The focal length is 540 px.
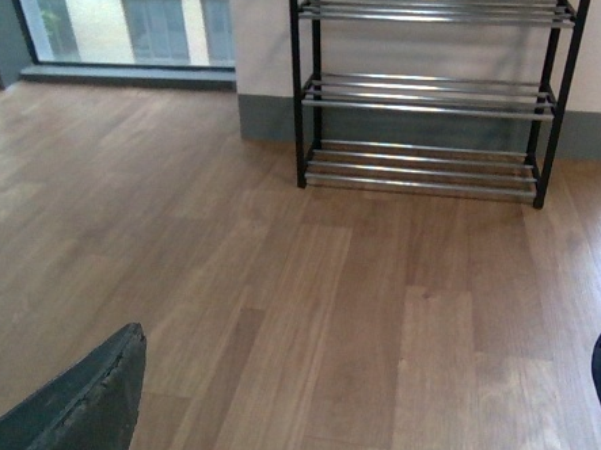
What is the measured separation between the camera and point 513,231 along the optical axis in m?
1.011

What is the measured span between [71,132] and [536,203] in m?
1.179

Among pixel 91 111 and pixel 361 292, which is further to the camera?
pixel 91 111

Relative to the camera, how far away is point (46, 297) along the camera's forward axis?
897mm

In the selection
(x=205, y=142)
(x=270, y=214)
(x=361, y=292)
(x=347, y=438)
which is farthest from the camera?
(x=205, y=142)

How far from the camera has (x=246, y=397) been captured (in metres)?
0.714

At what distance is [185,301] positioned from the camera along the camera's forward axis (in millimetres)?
878

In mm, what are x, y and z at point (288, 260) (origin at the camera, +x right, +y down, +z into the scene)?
(-21, 63, 959)

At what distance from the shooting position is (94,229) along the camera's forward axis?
1.063 meters

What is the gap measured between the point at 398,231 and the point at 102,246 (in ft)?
1.813

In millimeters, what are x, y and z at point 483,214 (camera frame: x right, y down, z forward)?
(366, -20, 1062)

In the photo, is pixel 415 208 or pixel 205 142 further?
pixel 205 142

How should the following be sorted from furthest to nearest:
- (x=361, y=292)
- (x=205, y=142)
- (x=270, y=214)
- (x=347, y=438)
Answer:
(x=205, y=142) → (x=270, y=214) → (x=361, y=292) → (x=347, y=438)

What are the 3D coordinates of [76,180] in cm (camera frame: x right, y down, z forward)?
(-50.2, -9.9, 123.4)

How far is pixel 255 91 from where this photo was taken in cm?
128.3

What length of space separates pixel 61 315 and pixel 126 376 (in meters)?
0.852

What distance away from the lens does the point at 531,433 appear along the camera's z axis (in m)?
0.645

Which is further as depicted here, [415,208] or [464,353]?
[415,208]

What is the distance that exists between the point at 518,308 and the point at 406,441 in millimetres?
307

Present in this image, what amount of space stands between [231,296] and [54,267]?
1.081 feet

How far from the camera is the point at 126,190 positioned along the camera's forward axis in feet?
3.909

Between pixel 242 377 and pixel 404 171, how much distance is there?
0.651 metres

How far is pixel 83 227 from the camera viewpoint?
1069 millimetres
